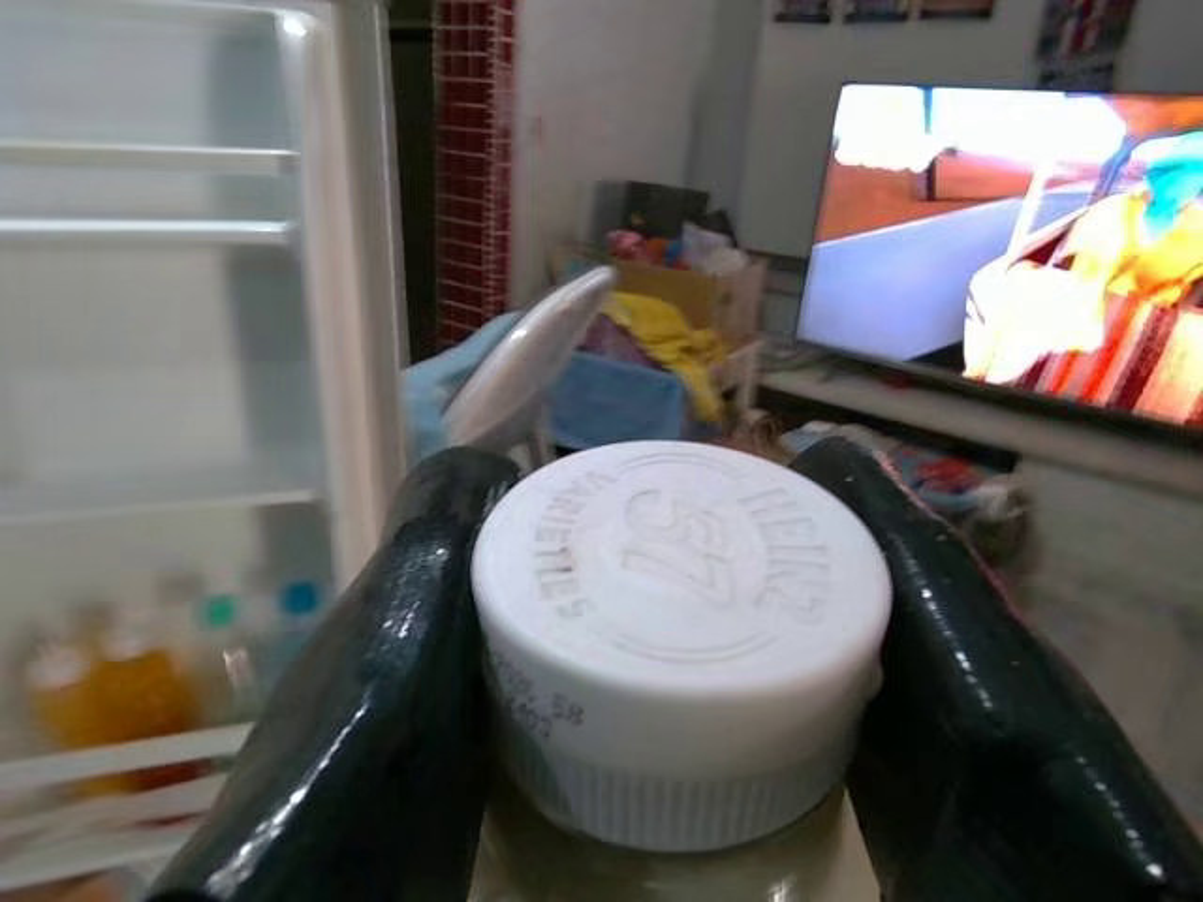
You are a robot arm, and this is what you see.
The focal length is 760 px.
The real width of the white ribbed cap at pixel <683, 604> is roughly 1.3 in.
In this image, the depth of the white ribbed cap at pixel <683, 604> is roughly 2.5 in.
